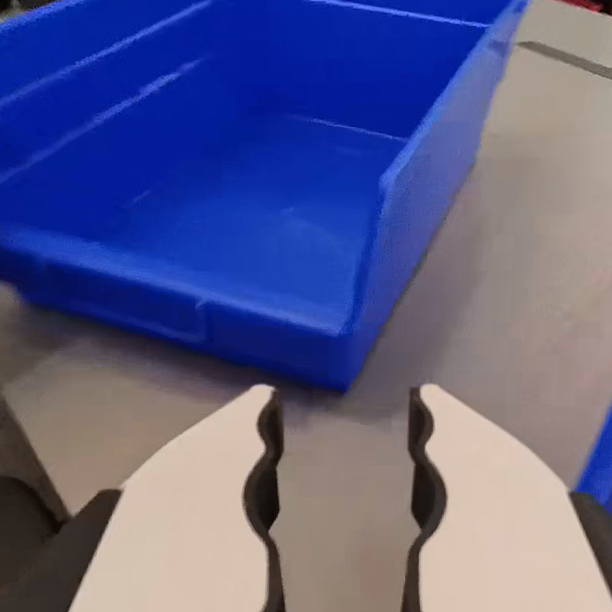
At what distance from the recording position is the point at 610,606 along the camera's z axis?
0.206 ft

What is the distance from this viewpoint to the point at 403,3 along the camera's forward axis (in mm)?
403

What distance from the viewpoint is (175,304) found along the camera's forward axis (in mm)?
225

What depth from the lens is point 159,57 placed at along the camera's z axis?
38.3 centimetres

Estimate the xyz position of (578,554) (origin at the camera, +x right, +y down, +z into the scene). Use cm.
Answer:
(4.0, 3.6, 7.2)

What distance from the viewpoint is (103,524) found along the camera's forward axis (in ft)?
0.271

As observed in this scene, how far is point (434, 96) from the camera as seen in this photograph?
42.0cm

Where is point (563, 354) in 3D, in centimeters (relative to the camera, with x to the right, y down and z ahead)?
(12.8, 2.6, 26.4)

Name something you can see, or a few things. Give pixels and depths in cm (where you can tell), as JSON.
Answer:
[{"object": "grey table", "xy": [545, 217], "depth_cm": 36.7}, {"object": "empty bin", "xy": [438, 175]}]

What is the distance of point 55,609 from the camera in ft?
0.221

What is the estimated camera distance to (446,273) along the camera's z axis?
32.0 cm
